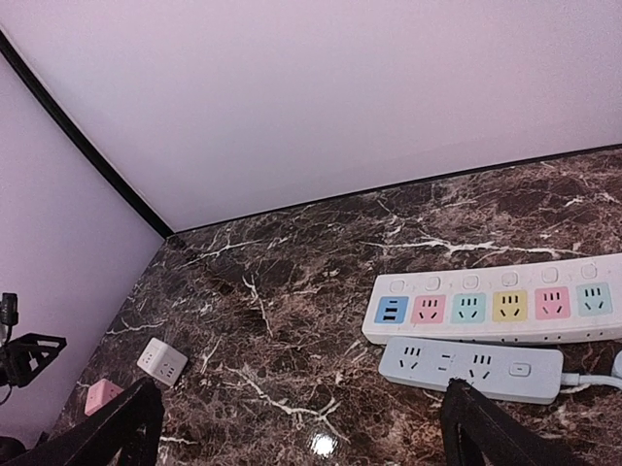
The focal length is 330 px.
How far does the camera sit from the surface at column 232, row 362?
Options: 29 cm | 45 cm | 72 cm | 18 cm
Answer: 45 cm
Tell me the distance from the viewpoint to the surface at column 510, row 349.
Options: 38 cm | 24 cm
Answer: 24 cm
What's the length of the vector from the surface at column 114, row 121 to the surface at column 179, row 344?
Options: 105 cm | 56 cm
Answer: 56 cm
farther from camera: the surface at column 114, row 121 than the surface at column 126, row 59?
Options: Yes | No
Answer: Yes
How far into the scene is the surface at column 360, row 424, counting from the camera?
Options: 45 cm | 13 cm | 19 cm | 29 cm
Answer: 29 cm
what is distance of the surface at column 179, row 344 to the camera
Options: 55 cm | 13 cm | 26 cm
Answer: 55 cm
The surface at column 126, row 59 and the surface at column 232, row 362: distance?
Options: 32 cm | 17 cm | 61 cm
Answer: 61 cm
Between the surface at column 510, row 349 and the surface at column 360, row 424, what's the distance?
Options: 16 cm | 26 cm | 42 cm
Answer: 16 cm
